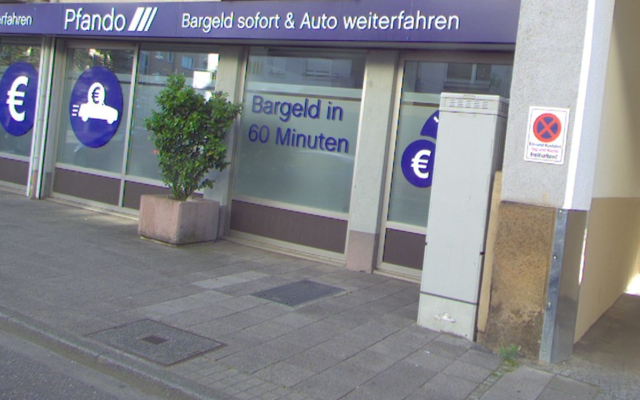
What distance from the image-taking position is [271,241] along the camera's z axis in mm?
7776

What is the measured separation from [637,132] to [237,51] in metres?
5.06

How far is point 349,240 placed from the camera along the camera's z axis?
23.4 feet

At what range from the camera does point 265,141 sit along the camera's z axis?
26.0ft

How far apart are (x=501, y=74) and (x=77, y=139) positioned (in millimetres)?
6407

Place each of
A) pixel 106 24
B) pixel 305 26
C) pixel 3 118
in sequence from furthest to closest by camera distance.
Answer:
pixel 3 118, pixel 106 24, pixel 305 26

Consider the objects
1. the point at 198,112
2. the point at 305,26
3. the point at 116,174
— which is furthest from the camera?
the point at 116,174

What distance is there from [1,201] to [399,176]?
6.23m

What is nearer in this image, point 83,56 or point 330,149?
point 330,149

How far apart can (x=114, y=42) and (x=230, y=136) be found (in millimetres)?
2525

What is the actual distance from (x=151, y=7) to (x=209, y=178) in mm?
2255

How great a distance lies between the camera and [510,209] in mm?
4580

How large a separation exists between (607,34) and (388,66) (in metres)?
2.73

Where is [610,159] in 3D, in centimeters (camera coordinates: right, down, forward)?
(275, -36, 559)

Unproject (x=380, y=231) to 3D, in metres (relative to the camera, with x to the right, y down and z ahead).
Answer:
(0.68, 0.34, 6.89)

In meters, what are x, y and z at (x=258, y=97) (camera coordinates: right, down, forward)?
(-0.77, -1.25, 7.93)

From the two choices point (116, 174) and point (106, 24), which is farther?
point (116, 174)

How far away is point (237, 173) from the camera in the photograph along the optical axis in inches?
320

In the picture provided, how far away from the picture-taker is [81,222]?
863cm

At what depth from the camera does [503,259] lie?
4598mm

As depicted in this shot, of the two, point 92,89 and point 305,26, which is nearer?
point 305,26

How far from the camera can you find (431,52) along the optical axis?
642 cm

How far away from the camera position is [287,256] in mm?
7521
